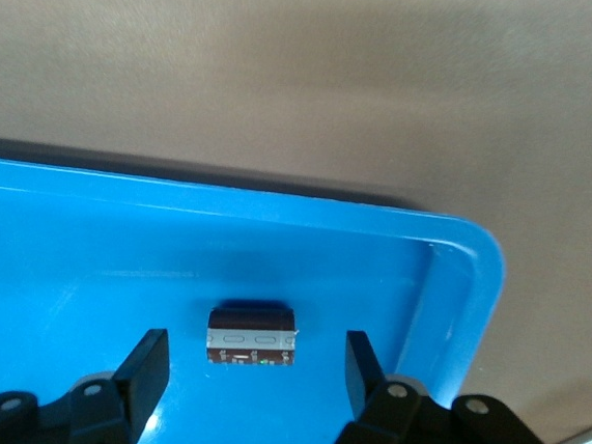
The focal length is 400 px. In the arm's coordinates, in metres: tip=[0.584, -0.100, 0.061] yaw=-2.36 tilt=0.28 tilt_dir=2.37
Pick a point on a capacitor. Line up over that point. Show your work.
Capacitor: pixel (251, 335)
Going straight down, the gripper lands at: (261, 277)
Gap right in the picture ≈ -0.005 m
Gap up in the picture ≈ -0.015 m
Picture right, in the arm's axes = (cos(yaw), sin(yaw)) = (cos(-2.36), sin(-2.36)) = (-0.710, -0.704)
Picture up, in the arm's axes = (-sin(yaw), cos(yaw)) = (0.704, -0.710)
Move = gap right × picture right + gap up × picture up = -0.005 × (-0.710, -0.704) + (-0.015) × (0.704, -0.710) = (-0.007, 0.014) m
Goal = tip + move = (0.584, -0.100) + (-0.007, 0.014) = (0.577, -0.086) m
Distance to move = √((-0.007)² + 0.014²) = 0.016 m
Already lined up (within 0.02 m)? 0.016 < 0.02, so yes
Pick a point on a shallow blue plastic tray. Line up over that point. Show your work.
Shallow blue plastic tray: pixel (71, 256)
Going straight down, the gripper lands at: (261, 277)
Gap right in the picture ≈ -0.105 m
Gap up in the picture ≈ 0.015 m
Picture right, in the arm's axes = (cos(yaw), sin(yaw)) = (cos(-2.36), sin(-2.36)) = (-0.710, -0.704)
Picture up, in the arm's axes = (-sin(yaw), cos(yaw)) = (0.704, -0.710)
Move = gap right × picture right + gap up × picture up = -0.105 × (-0.710, -0.704) + 0.015 × (0.704, -0.710) = (0.085, 0.063) m
Goal = tip + move = (0.584, -0.100) + (0.085, 0.063) = (0.669, -0.037) m
Distance to move = √(0.085² + 0.063²) = 0.106 m
Already lined up (within 0.02 m)? 0.106 ≥ 0.02, so no
